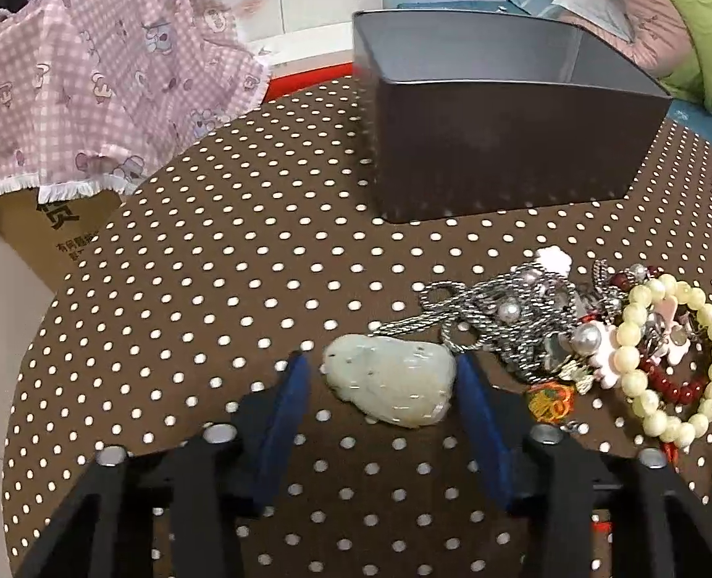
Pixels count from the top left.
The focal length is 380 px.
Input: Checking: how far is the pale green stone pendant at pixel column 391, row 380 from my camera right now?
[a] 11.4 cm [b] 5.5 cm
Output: a
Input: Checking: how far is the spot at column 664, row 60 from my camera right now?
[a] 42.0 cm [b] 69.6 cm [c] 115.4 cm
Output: b
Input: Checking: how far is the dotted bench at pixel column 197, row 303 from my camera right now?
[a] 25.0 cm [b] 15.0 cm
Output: b
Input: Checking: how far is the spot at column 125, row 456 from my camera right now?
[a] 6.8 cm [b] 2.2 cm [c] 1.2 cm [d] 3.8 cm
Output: a
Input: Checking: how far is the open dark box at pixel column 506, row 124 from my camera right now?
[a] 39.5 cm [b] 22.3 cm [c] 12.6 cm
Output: c
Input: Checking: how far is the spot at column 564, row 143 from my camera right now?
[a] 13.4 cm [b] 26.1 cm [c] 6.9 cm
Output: a
